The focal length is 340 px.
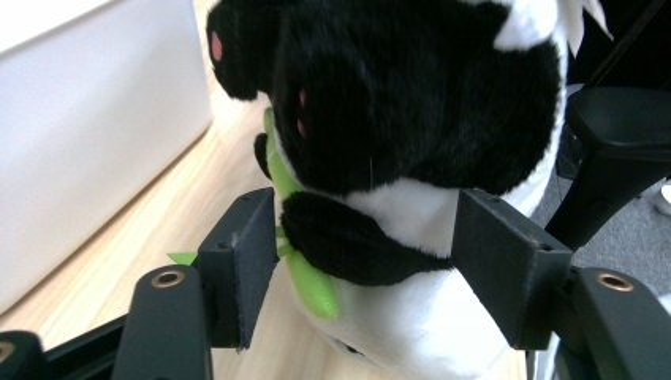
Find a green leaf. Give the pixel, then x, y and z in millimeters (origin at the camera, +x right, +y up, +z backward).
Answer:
(306, 277), at (-12, -39, -149)

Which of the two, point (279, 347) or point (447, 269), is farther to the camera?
point (279, 347)

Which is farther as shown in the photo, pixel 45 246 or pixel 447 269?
pixel 45 246

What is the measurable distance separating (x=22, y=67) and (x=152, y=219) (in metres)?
0.134

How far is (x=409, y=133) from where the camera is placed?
0.371ft

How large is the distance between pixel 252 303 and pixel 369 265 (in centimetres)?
6.5

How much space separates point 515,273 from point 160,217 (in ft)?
0.855

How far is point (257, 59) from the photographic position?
145 millimetres

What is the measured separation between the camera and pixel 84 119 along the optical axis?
0.652 ft

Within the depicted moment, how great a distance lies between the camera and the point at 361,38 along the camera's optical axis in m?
0.105

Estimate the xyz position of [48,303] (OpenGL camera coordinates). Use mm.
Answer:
(-187, -75, -223)

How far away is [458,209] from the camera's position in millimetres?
121

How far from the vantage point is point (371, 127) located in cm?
11.1

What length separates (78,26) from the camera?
172 millimetres

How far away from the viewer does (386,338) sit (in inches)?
6.03

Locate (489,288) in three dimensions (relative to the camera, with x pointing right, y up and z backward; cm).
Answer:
(3.9, -2.5, -8.6)

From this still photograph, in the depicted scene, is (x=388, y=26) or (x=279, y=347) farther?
(x=279, y=347)

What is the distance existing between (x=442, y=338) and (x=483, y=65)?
117mm
